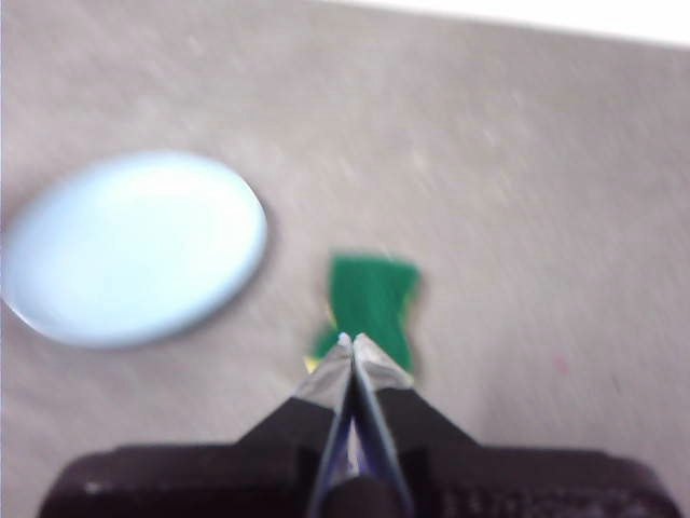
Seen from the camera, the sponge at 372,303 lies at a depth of 0.349 m.
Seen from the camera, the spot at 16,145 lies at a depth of 0.522 m.
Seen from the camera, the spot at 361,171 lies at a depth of 0.491 m.
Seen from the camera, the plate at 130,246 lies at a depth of 0.419 m.
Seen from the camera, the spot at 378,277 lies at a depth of 0.361 m.
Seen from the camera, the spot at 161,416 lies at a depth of 0.330 m.
